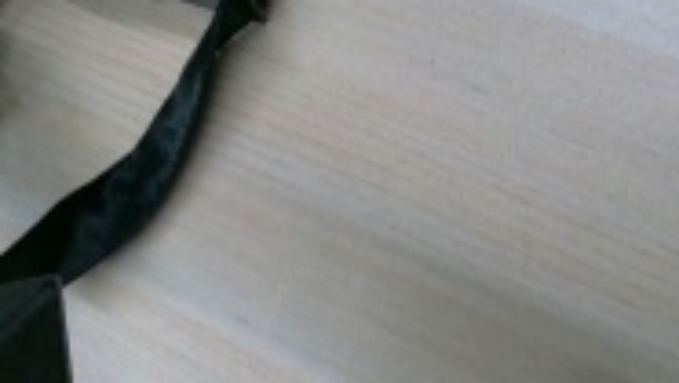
[request] depth from camera for point (315, 140)
Reply in plain English.
[reply] The depth is 15.6 cm.
[request] Looking at this photo, what's the depth of point (304, 271)? Reply in plain English.
[reply] I'd estimate 15.2 cm.
[request] What's the distance from my viewpoint to point (403, 74)? Reply in plain English.
[reply] It's about 15.3 cm away.
[request] What is the depth value of point (545, 282)? Reply in plain English.
[reply] It's 13.9 cm away.
